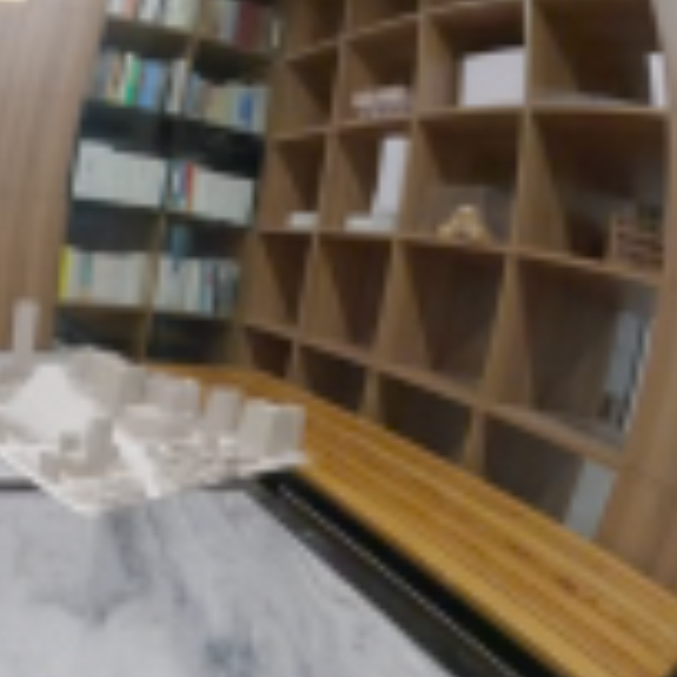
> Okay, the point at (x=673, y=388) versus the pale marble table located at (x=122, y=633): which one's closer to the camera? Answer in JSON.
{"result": "pale marble table located at (x=122, y=633)"}
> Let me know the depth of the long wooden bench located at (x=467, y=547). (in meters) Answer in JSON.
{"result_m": 1.11}
